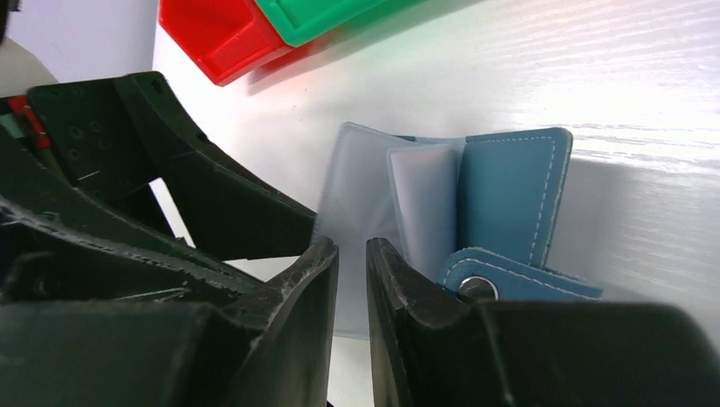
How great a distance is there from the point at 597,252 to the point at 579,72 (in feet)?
0.223

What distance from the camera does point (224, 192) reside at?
0.172 m

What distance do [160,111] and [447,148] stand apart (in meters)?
0.130

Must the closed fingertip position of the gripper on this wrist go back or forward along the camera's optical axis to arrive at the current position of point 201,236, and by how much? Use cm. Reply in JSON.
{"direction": "forward", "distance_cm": 3.7}

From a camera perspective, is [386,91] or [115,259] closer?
[115,259]

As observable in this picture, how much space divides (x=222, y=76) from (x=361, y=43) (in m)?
0.137

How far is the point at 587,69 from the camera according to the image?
13.6cm

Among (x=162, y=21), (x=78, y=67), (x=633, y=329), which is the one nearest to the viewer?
(x=633, y=329)

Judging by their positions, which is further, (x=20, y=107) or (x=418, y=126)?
(x=418, y=126)

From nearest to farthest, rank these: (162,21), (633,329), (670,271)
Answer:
1. (633,329)
2. (670,271)
3. (162,21)

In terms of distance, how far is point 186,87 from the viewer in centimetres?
47.7

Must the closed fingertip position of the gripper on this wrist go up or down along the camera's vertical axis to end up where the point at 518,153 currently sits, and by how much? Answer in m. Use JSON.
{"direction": "up", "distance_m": 0.035}

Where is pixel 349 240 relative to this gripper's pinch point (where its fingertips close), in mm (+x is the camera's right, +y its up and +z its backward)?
(-1, 2, -10)

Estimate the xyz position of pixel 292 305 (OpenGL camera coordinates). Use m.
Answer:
(-0.013, -0.021, -0.075)

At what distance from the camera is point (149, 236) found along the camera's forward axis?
12.2 cm

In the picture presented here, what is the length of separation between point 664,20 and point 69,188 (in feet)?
0.667

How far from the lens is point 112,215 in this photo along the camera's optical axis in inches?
4.74

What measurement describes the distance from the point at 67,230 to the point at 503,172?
0.476 feet

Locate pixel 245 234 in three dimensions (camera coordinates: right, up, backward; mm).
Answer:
(-54, -16, -179)

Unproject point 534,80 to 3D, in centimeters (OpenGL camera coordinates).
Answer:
(7.3, 5.0, -15.0)

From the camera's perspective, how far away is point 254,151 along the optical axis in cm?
32.7

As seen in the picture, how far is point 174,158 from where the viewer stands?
0.562 ft

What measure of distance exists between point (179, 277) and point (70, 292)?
0.040 m

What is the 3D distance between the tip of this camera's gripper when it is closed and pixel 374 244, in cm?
2.1

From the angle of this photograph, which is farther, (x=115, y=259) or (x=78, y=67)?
(x=78, y=67)

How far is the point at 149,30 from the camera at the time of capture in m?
0.631

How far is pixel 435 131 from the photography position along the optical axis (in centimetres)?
18.6
